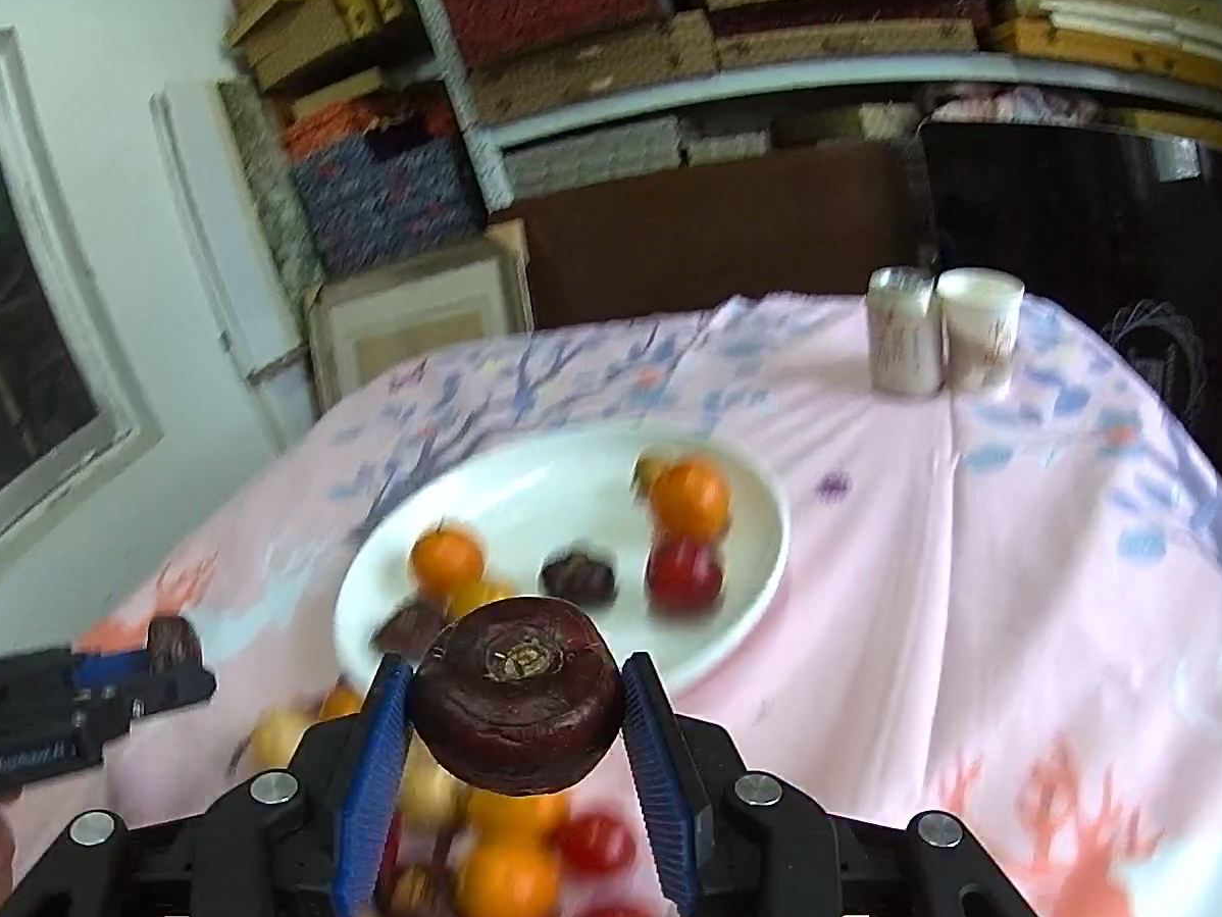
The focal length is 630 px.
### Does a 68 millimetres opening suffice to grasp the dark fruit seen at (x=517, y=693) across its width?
Yes.

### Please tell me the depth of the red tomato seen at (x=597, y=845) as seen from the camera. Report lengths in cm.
Roughly 19.9 centimetres.

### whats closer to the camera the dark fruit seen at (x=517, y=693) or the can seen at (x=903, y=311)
Going with the dark fruit.

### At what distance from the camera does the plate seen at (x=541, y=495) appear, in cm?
Estimated at 43.4 centimetres.

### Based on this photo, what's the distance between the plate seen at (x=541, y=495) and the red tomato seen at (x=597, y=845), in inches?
Straight line: 10.6 inches.

